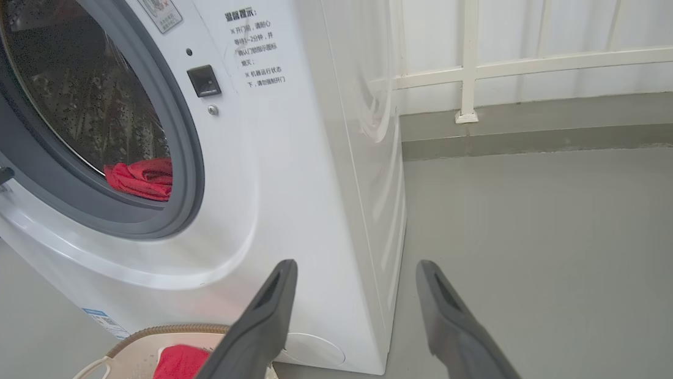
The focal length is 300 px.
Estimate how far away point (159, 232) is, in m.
0.363
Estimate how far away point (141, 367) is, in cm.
47.0
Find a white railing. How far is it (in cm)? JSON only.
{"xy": [473, 71], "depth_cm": 84.0}
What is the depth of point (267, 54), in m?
0.187
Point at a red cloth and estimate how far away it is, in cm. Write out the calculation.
Pixel: (141, 179)
Endpoints: (137, 161), (137, 195)
Apparent span = 195 − 161 = 34 px
Real span ≈ 4.8 cm
Depth = focal length × real span / apparent span = 300 × 4.8 / 34 = 42.4 cm
